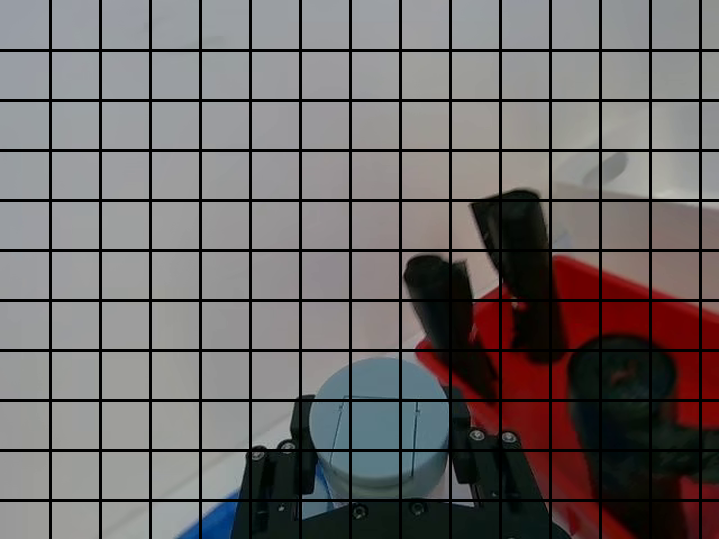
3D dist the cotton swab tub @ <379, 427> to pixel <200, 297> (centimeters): 28
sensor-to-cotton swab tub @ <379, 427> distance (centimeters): 17
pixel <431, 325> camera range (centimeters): 34
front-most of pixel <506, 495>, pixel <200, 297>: pixel <506, 495>
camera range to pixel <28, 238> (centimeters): 33
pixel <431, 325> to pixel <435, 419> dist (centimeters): 18
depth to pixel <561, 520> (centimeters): 30
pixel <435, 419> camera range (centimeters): 17
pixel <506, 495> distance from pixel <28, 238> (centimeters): 36
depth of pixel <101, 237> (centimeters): 35
